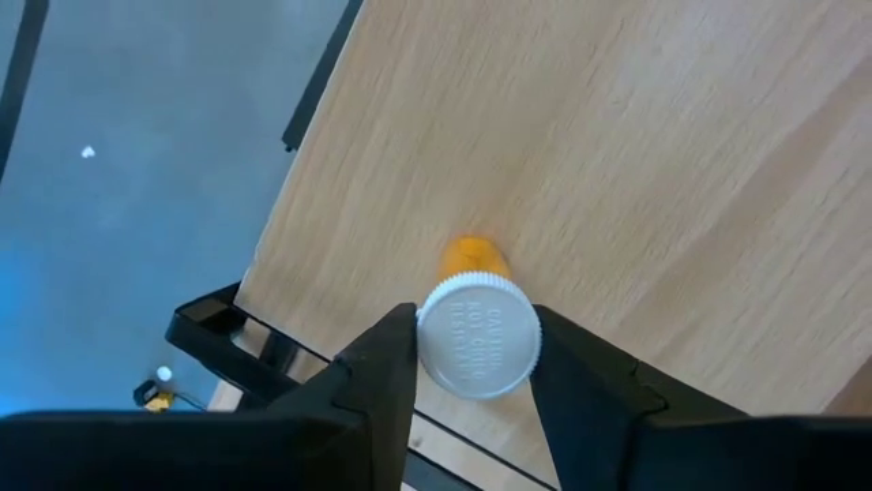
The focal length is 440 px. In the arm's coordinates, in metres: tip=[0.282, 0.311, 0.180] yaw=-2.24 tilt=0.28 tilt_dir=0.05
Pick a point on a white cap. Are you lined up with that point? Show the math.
White cap: pixel (477, 336)
Spot straight below the gripper: (479, 326)
Gap right in the picture ≈ 0.001 m
Gap up in the picture ≈ 0.005 m, after correcting for the viewing angle (in raw pixels, the point is below the landing spot)
Picture right, in the arm's axes = (cos(yaw), sin(yaw)) = (cos(-2.24), sin(-2.24)) = (-0.620, -0.784)
Picture up, in the arm's axes = (-sin(yaw), cos(yaw)) = (0.784, -0.620)
Move = gap right × picture right + gap up × picture up = 0.001 × (-0.620, -0.784) + 0.005 × (0.784, -0.620) = (0.003, -0.004) m
New position = tip + move = (0.282, 0.311) + (0.003, -0.004) = (0.285, 0.307) m
Length of the move = √(0.003² + (-0.004)²) = 0.005 m
Lined up (within 0.02 m)? 0.005 < 0.02, so yes
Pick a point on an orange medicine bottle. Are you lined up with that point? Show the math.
Orange medicine bottle: pixel (473, 255)
Spot straight below the gripper: (479, 326)
Gap right in the picture ≈ -0.006 m
Gap up in the picture ≈ 0.013 m
Picture right, in the arm's axes = (cos(yaw), sin(yaw)) = (cos(-2.24), sin(-2.24)) = (-0.620, -0.784)
Picture up, in the arm's axes = (-sin(yaw), cos(yaw)) = (0.784, -0.620)
Move = gap right × picture right + gap up × picture up = -0.006 × (-0.620, -0.784) + 0.013 × (0.784, -0.620) = (0.014, -0.003) m
New position = tip + move = (0.282, 0.311) + (0.014, -0.003) = (0.296, 0.308) m
Length of the move = √(0.014² + (-0.003)²) = 0.014 m
Lined up (within 0.02 m)? 0.014 < 0.02, so yes
